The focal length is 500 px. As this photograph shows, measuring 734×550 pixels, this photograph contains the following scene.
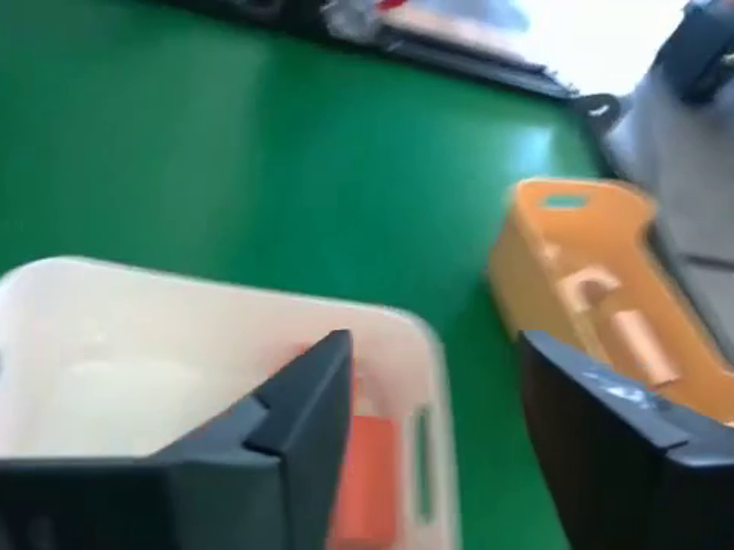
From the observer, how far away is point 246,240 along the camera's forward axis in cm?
36.0

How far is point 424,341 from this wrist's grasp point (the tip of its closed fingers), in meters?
0.14

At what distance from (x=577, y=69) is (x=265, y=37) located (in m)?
0.42

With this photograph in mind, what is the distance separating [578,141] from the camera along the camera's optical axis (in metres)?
0.58

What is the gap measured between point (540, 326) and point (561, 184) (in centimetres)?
11.8

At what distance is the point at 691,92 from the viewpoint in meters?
2.88

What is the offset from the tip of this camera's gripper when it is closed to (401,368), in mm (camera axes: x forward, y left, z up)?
(157, -1, -32)

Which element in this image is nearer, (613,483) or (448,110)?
(613,483)

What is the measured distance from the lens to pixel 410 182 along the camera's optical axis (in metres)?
0.45

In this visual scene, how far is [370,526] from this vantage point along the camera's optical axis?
228 millimetres

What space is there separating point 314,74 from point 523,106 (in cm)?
25.7

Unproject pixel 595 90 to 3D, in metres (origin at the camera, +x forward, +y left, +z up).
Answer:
(0.622, -0.296, 0.238)

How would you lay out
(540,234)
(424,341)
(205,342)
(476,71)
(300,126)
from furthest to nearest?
(476,71) > (300,126) > (540,234) > (205,342) > (424,341)

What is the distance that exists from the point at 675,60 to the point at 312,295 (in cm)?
349.9

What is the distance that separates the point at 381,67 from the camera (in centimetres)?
55.6

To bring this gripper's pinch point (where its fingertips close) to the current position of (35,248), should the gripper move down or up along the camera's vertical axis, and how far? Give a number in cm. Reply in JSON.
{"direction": "up", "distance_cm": 3.4}

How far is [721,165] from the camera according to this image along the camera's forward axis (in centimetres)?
248.1

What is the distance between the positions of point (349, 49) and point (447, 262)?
0.994ft

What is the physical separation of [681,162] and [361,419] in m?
2.71

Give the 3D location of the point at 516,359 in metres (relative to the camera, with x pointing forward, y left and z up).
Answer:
(0.352, -0.107, -0.061)

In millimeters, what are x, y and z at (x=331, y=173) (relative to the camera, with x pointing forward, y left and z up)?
(427, 30, 87)

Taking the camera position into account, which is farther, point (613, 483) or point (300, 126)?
point (300, 126)

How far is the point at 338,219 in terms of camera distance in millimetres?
395

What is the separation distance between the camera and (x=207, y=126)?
42.3 centimetres

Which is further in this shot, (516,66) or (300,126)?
(516,66)

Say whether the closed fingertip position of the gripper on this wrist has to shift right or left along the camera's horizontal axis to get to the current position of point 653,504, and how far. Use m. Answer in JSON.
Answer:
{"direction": "right", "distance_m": 0.018}

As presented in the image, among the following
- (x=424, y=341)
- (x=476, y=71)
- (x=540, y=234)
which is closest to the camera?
(x=424, y=341)
